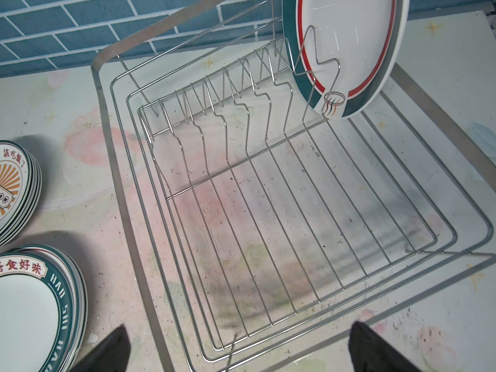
Input: Which way does the plate at 351,32 travel if it's shoved outward, away from the photo's middle, left or right?
Output: right
Input: Of the two sideways gaps around the plate at 351,32, is the gap to the left border the smaller one?
Output: no
